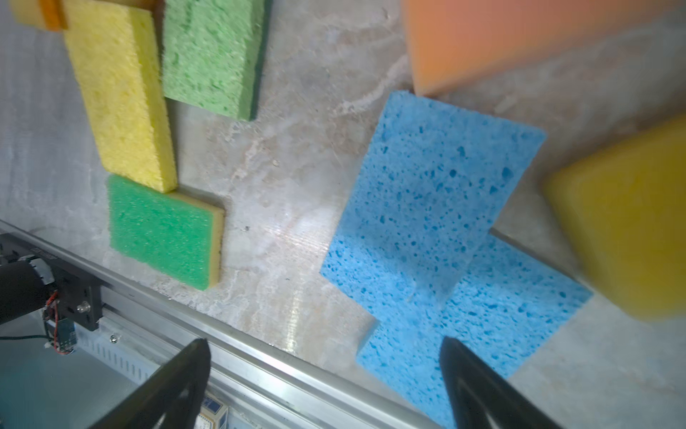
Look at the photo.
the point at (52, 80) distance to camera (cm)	24.6
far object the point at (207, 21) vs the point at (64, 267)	point at (64, 267)
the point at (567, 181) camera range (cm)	10.8
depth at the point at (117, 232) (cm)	22.9
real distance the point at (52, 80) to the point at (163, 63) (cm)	18.1
